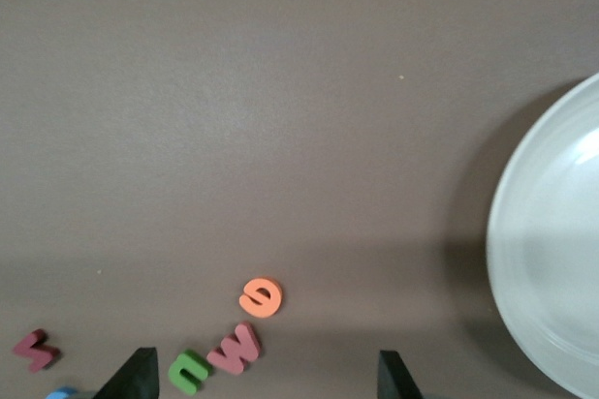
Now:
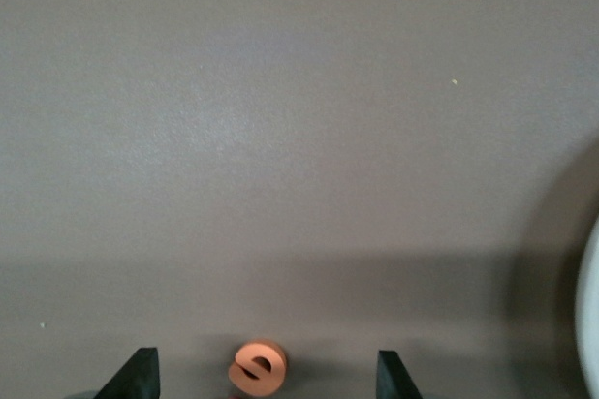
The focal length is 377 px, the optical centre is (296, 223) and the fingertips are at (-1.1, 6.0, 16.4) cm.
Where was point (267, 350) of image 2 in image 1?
[267, 283]
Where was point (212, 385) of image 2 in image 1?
[227, 312]
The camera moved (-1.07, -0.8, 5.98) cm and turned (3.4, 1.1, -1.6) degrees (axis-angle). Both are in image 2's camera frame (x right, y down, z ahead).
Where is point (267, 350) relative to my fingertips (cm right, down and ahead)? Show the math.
Same point in image 1: (267, 283)
Lens distortion: small
With the camera's turn undone = (267, 283) rotated by (-3.4, -1.1, 1.6) degrees = (257, 305)
Shift in y = 305 − 350 = -45 px
Pixels from centre = 305 − 223 = 82 px
Depth = (focal length × move down − pixels from centre × move ahead) ÷ shift = (377 × (-0.8) − 82 × 5.98) ÷ (-45) = (-301.6 − 490.36) ÷ (-45) = -791.96 ÷ (-45) = 17.6 cm
Right of the camera = (x − centre x) × depth ÷ focal length = (267 − 296) × 17.6 ÷ 377 = -1.4 cm
Down from the camera = (y − centre y) × depth ÷ focal length = (350 − 223) × 17.6 ÷ 377 = 5.9 cm
From the fingertips = (right, down, depth) − fingertips = (-1.4, 5.9, 17.6) − (-1.1, 6.0, 16.4) = (-0.3, -0.1, 1.2) cm
Between the fingers? maybe
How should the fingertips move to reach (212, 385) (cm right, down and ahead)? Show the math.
Same point in image 1: (227, 312)
Lens distortion: small
With the camera's turn undone = (227, 312) rotated by (-3.4, -1.1, 1.6) degrees = (216, 334)
Shift in y = 334 − 385 = -51 px
Pixels from centre = 334 − 223 = 111 px
Depth = (focal length × move down − pixels from centre × move ahead) ÷ shift = (377 × (-0.8) − 111 × 5.98) ÷ (-51) = (-301.6 − 663.78) ÷ (-51) = -965.38 ÷ (-51) = 18.9 cm
Right of the camera = (x − centre x) × depth ÷ focal length = (212 − 296) × 18.9 ÷ 377 = -4.2 cm
Down from the camera = (y − centre y) × depth ÷ focal length = (385 − 223) × 18.9 ÷ 377 = 8.1 cm
From the fingertips = (right, down, depth) − fingertips = (-4.2, 8.1, 18.9) − (-1.1, 6.0, 16.4) = (-3.1, 2.1, 2.5) cm
Between the fingers? no
